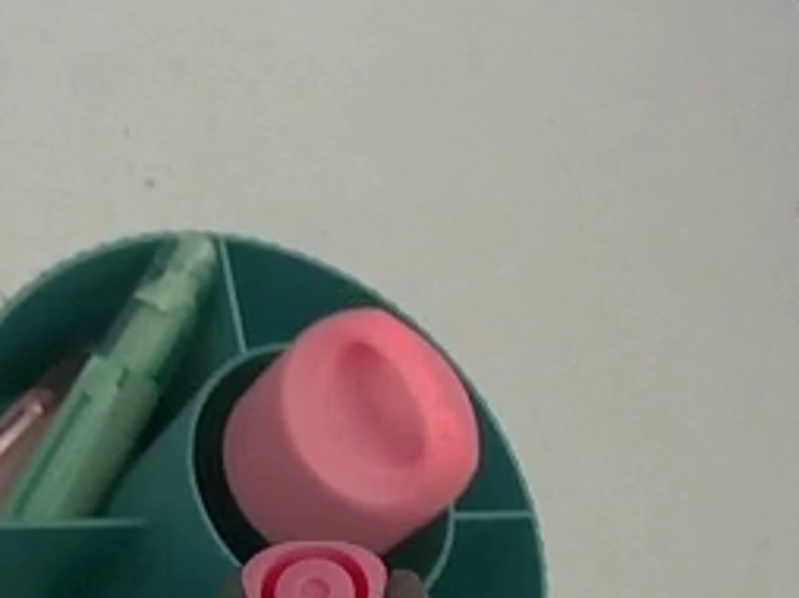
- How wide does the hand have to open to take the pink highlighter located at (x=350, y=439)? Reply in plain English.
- I'd put it at 4.7 cm.
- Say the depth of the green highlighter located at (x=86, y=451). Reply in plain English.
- 26.3 cm or so.
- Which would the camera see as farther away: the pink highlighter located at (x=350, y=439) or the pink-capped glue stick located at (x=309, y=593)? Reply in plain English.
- The pink highlighter, I'd say.
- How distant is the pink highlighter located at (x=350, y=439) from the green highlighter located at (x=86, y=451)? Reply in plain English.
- It comes to 7.4 cm.
